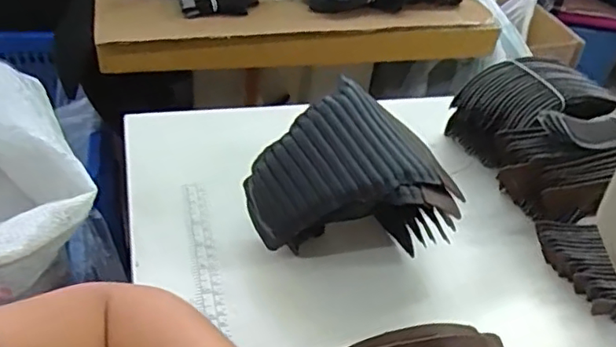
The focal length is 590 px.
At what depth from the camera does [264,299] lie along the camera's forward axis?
487mm

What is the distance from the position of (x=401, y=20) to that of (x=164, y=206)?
419mm

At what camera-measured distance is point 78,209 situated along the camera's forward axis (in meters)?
0.461

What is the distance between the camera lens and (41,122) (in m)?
0.523

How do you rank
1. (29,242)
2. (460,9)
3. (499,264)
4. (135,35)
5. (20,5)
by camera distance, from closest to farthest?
(29,242) < (499,264) < (135,35) < (460,9) < (20,5)

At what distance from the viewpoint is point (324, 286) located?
498mm

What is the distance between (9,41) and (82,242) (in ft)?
1.631

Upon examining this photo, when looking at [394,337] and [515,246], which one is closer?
[394,337]

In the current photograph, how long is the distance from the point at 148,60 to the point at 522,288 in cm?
50.3

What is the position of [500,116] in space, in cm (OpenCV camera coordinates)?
(18.8, -5.5, 57.9)

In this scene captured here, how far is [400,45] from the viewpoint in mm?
800

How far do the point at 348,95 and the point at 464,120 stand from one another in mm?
177

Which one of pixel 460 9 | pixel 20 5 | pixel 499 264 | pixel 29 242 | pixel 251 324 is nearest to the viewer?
pixel 29 242

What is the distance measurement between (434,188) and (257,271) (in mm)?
163

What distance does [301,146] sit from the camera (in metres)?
0.462

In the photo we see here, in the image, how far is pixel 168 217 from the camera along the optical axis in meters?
0.547

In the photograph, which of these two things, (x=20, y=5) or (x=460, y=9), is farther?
(x=20, y=5)

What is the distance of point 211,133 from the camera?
64.8cm

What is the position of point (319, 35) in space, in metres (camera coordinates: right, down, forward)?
(0.015, -0.177, 0.762)

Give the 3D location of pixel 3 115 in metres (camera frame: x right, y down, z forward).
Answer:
(-0.265, -0.051, 0.517)

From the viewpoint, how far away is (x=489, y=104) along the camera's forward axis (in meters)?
0.594

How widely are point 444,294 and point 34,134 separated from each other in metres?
0.369

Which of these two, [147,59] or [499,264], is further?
[147,59]
